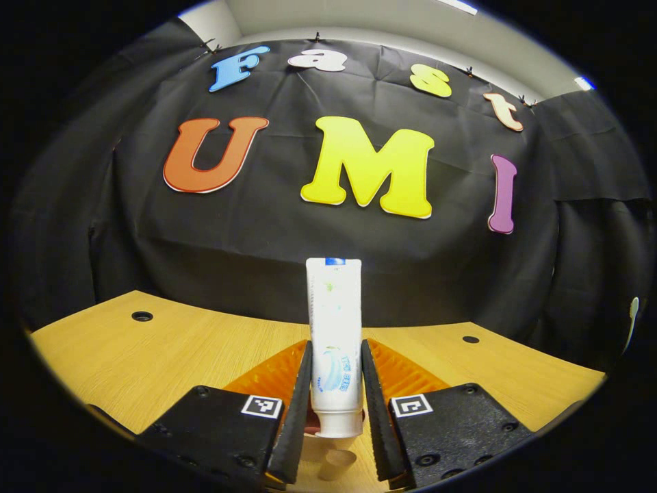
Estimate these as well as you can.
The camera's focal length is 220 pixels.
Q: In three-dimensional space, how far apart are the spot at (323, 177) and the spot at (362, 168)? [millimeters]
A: approx 101 mm
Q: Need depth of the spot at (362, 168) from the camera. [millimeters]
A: 500 mm from the camera.
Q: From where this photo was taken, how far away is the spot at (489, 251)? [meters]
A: The depth is 0.55 m.
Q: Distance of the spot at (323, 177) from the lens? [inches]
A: Depth: 19 in.
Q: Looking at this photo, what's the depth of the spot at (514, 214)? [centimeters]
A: Roughly 54 cm from the viewpoint.
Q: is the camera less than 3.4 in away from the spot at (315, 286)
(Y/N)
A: N.
